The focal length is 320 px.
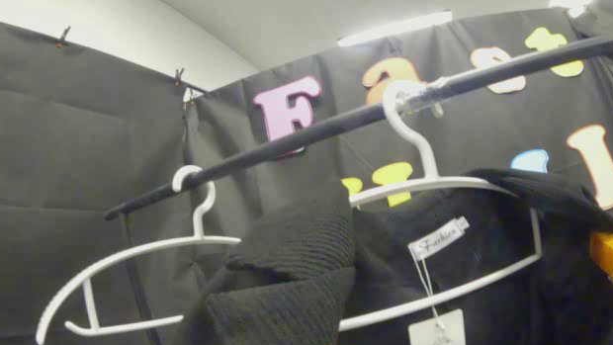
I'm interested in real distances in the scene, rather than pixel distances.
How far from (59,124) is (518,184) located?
1.15 m

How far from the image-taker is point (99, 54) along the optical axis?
101.2cm

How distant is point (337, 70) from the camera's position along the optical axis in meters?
1.20

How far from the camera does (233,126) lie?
1.27m

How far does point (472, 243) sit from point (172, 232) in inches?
41.59

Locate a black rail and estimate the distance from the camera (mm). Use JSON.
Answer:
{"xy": [352, 120], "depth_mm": 294}

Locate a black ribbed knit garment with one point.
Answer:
(293, 312)

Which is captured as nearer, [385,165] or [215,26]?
[385,165]

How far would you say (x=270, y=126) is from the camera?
3.983 ft

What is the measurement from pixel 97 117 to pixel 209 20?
5.944 ft

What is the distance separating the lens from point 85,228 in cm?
77.8

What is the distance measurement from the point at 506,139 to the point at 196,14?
2.42m

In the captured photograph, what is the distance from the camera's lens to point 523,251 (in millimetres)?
224

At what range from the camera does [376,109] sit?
283mm

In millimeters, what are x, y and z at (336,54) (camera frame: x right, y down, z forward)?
(130, -553, 1227)

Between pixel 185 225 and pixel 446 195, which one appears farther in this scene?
pixel 185 225

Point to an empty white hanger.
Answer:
(137, 249)

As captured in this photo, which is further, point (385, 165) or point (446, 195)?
point (385, 165)

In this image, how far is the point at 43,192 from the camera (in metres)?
0.69

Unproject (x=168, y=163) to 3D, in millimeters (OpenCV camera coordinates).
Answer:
(-547, -42, 1173)
